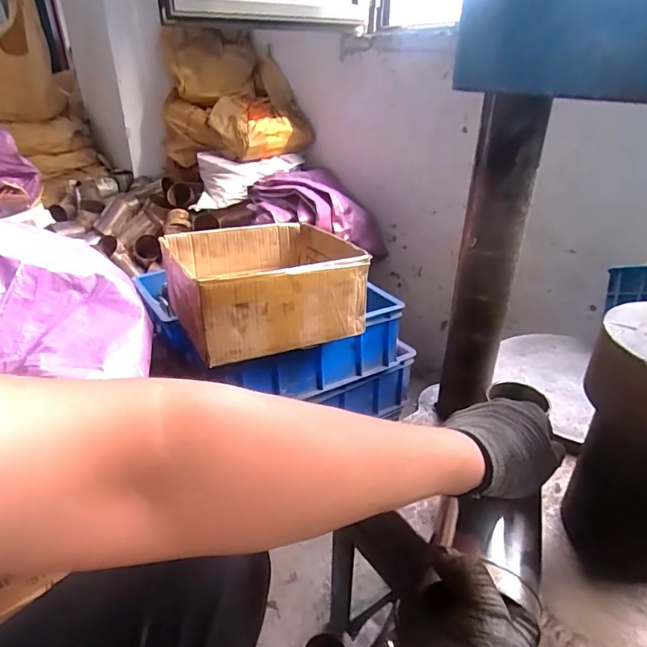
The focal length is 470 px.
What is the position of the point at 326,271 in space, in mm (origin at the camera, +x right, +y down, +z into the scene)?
(4, -82, 737)

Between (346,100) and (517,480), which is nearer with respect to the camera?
(517,480)

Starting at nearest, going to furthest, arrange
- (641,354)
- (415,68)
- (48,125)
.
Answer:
(641,354)
(415,68)
(48,125)

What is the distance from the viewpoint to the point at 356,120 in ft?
4.97

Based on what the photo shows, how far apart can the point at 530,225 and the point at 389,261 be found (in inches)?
19.29

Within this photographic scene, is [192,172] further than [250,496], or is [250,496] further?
[192,172]

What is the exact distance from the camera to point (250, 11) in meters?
1.21

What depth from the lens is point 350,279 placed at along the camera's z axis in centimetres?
76.2

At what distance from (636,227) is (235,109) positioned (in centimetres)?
121.6

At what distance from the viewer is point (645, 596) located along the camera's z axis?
0.42m

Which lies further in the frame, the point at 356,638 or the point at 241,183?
the point at 241,183

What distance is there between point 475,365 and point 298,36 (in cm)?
117.8

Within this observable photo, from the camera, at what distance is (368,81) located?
139.2 cm

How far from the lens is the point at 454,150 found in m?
1.23

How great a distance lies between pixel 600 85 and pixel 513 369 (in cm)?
45.2

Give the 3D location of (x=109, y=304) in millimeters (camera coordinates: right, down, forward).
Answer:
(-330, -29, 724)

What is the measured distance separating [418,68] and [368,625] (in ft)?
4.21

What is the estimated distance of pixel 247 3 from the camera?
46.11 inches

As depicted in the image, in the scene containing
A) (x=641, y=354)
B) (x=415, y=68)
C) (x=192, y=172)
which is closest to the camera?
(x=641, y=354)

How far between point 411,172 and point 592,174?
55.4 cm

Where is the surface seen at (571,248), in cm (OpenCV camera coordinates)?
(55.1, -16.7, 103.9)

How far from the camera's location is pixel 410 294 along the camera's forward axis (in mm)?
1468

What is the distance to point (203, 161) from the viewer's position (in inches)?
63.12
